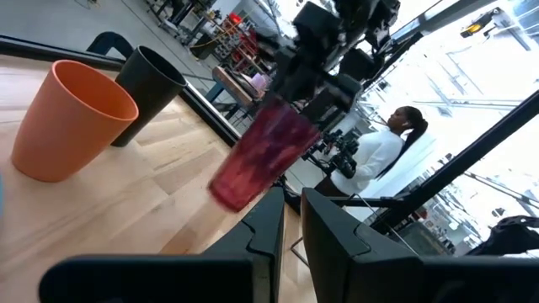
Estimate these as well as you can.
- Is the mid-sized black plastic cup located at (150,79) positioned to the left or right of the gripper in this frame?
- Left.
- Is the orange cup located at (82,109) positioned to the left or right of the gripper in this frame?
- Left.
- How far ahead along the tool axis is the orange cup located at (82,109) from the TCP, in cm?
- 12.2 cm.
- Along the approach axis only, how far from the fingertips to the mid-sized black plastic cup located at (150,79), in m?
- 0.253 m.
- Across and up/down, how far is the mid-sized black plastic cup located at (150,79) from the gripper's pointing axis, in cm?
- 16.2 cm to the left / 2.7 cm up.
